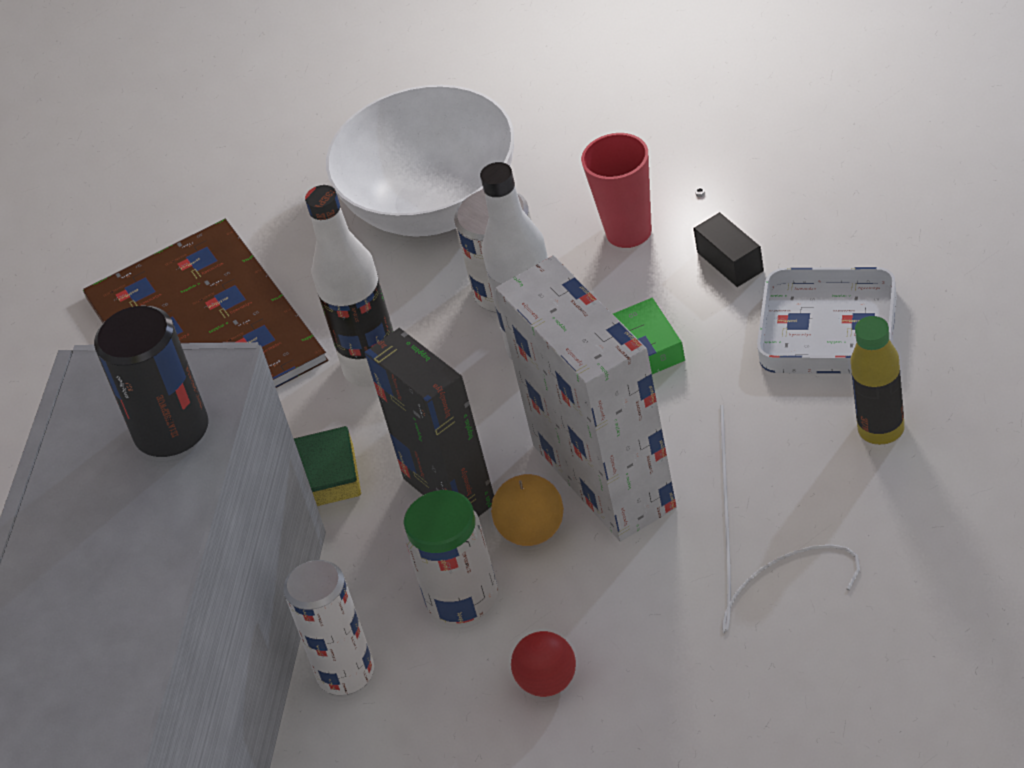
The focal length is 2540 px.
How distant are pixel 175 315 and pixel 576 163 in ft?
1.47

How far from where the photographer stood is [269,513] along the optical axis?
2.22m

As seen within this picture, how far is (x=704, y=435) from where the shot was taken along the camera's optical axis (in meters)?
2.39

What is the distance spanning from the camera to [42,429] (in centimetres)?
217.8

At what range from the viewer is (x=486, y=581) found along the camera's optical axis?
226.3 centimetres

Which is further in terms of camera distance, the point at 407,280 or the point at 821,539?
the point at 407,280

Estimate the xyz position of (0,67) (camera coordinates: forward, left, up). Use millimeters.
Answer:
(2956, 594, 368)

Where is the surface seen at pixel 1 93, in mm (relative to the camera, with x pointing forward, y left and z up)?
(2923, 587, 334)

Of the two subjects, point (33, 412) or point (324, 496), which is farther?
point (33, 412)

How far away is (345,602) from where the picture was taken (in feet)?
7.15

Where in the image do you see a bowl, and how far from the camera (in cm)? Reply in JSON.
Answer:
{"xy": [417, 156], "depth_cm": 270.6}

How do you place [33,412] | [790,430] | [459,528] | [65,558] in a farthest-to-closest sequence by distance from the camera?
[33,412] > [790,430] > [459,528] > [65,558]

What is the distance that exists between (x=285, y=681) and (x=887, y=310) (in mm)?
684

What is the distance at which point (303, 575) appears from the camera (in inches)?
85.82

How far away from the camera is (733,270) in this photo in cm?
249.8

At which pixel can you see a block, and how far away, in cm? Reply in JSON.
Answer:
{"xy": [728, 249], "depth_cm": 250.1}

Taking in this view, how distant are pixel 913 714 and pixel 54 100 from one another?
50.91 inches

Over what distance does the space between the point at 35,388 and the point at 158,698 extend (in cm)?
70.2

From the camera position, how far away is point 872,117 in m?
2.65
